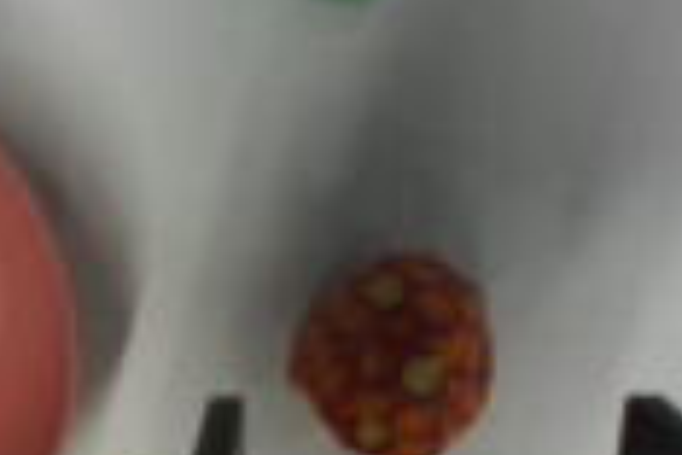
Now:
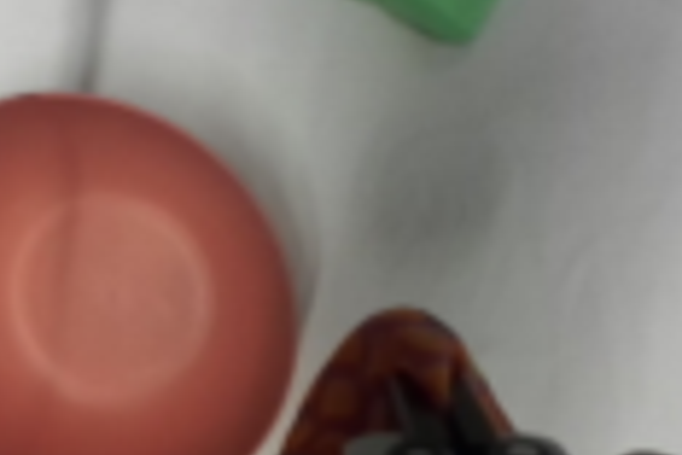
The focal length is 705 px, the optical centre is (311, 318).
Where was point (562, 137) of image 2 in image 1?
[469, 141]
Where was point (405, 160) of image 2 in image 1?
[264, 149]
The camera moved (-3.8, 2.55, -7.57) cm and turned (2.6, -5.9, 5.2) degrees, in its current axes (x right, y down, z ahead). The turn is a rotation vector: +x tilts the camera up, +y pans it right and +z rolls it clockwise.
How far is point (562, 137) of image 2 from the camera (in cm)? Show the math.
Same point in image 1: (469, 141)
Lens distortion: small
Corrected for the turn = (469, 141) rotated by (-2.6, 5.9, -5.2) degrees = (529, 153)
Parallax in x = 529 − 562 = -33 px
Pixels from centre = 529 − 311 = 218 px
Depth = (focal length × move right − pixels from centre × move ahead) / parallax = (705 × (-3.8) − 218 × (-7.57)) / (-33) = (-2679 − (-1650.26)) / (-33) = -1028.74 / (-33) = 31.2 cm
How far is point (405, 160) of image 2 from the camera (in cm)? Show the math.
Same point in image 1: (264, 149)
Lens distortion: small
Corrected for the turn = (264, 149) rotated by (-2.6, 5.9, -5.2) degrees = (323, 184)
Parallax in x = 323 − 405 = -82 px
Pixels from centre = 323 − 311 = 12 px
Depth = (focal length × move right − pixels from centre × move ahead) / parallax = (705 × (-3.8) − 12 × (-7.57)) / (-82) = (-2679 − (-90.84)) / (-82) = -2588.16 / (-82) = 31.6 cm
